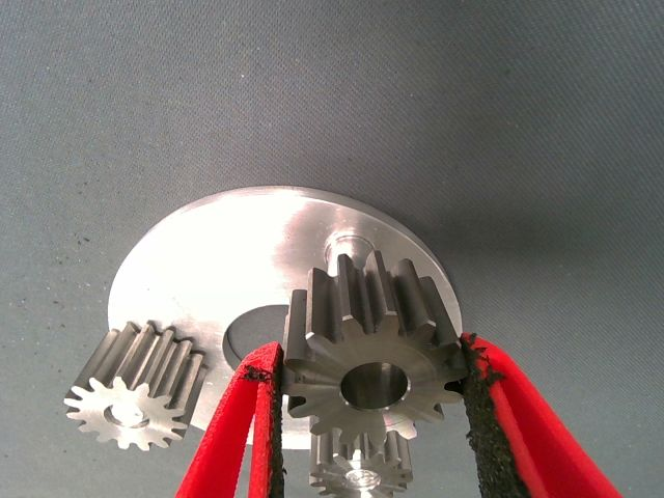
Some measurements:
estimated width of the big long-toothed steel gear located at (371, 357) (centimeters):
3.6
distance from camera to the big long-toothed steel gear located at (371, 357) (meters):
0.083
